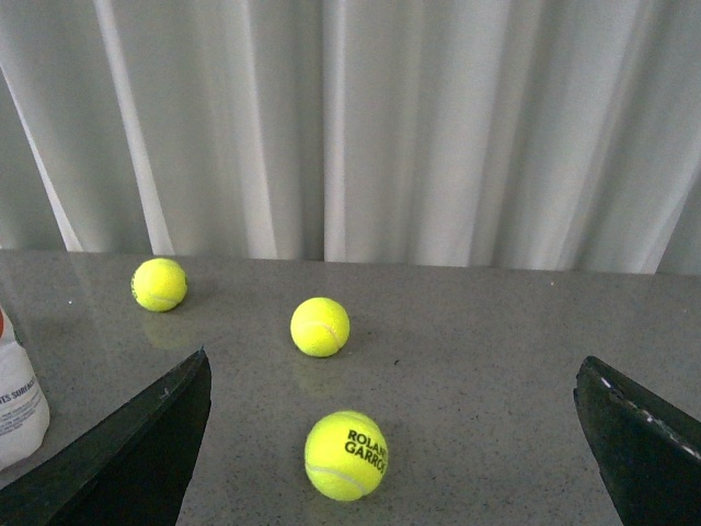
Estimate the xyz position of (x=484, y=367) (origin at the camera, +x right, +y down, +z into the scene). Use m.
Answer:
(0.154, 0.114, 0.500)

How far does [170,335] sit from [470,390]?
36.3cm

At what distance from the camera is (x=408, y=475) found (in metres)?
0.378

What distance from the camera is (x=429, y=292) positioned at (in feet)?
2.092

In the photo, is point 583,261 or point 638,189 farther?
point 583,261

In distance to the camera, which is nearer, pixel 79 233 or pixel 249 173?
pixel 249 173

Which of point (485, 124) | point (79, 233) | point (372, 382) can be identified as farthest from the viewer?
point (79, 233)

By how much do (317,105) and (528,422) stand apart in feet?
1.575

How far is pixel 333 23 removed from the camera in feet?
1.709

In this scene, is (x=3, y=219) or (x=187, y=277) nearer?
(x=187, y=277)

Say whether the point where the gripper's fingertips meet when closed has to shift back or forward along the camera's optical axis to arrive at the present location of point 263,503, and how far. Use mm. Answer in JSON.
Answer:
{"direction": "forward", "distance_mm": 253}

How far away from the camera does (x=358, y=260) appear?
717mm

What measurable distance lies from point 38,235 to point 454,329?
2.332 ft

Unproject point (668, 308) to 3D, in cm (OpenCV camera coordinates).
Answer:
(45.4, 5.7, 61.7)

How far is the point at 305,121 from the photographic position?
623 millimetres

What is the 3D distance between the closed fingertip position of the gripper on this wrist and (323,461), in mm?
264

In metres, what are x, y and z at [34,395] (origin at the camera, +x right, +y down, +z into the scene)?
(-0.273, 0.109, 0.373)

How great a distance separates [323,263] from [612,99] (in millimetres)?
460

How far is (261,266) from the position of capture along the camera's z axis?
69.1 centimetres

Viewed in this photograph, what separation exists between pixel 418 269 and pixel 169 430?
63.1 cm

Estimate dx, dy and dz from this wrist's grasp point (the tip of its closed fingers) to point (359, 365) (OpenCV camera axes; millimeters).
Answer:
(2, 88, 399)

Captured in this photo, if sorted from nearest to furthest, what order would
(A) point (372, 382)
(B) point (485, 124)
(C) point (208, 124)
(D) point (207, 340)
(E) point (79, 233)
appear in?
(A) point (372, 382), (D) point (207, 340), (B) point (485, 124), (C) point (208, 124), (E) point (79, 233)

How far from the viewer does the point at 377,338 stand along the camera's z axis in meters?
0.544

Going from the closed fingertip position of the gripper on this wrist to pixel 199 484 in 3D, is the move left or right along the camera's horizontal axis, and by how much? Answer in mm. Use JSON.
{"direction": "left", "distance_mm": 136}

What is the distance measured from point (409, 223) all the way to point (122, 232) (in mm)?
484

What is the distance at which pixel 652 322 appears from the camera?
1.920 feet

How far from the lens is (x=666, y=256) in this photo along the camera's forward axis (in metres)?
0.702
